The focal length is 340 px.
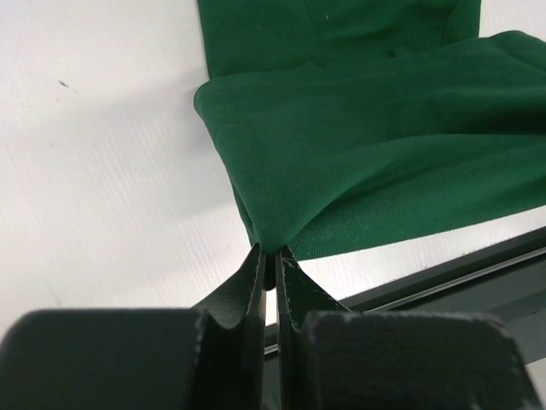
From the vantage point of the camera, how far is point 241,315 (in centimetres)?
7.1

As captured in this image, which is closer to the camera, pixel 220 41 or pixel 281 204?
pixel 281 204

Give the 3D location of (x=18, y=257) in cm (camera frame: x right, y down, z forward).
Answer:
(-22.3, 3.3, 29.2)

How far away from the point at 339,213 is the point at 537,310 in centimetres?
35.2

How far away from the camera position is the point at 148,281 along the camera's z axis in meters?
0.31

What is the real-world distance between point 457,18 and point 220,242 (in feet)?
0.97

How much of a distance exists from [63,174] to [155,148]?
81 mm

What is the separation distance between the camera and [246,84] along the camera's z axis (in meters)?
0.26

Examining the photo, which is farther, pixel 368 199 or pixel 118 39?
pixel 118 39

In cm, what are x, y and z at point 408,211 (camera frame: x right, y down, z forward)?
(8.1, -0.5, 19.1)

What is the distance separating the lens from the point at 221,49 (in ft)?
0.88

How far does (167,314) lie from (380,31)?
319mm

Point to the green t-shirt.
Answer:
(367, 162)

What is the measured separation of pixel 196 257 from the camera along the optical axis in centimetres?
31.4

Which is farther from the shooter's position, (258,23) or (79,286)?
(79,286)

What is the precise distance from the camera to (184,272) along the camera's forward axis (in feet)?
1.04

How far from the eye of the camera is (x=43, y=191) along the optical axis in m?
0.28

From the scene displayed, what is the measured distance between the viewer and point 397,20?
10.91 inches
